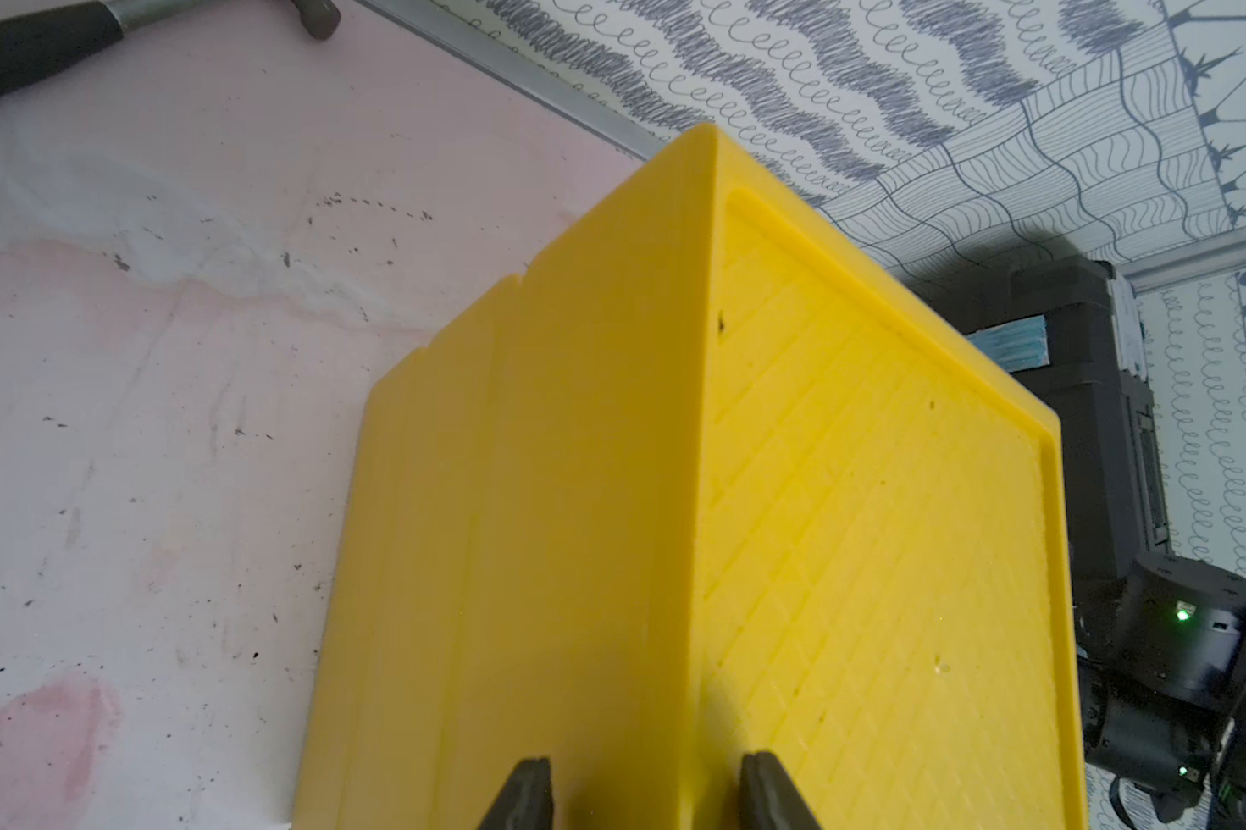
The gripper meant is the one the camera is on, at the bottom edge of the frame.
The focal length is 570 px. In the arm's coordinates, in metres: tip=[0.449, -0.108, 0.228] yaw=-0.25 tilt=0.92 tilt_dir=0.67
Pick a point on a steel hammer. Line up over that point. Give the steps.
Steel hammer: pixel (13, 43)
Spot straight below the gripper: (647, 790)
Offset right in the image ~ -0.136 m
Offset up in the image ~ 0.210 m
Image right, in the arm's axes = (cos(yaw), sin(yaw)) = (cos(-0.25), sin(-0.25)) = (0.969, -0.247)
Image up, in the arm's axes = (-sin(yaw), cos(yaw)) = (0.247, 0.969)
Move = offset right * image right + offset up * image up = -0.136 * (0.969, -0.247) + 0.210 * (0.247, 0.969) = (-0.080, 0.237) m
New position = tip + move = (0.449, -0.108) + (-0.080, 0.237) = (0.369, 0.129) m
Length of the move = sqrt((-0.080)**2 + 0.237**2) = 0.250 m
Lined up before moving (within 0.02 m)? 0.250 >= 0.02, so no
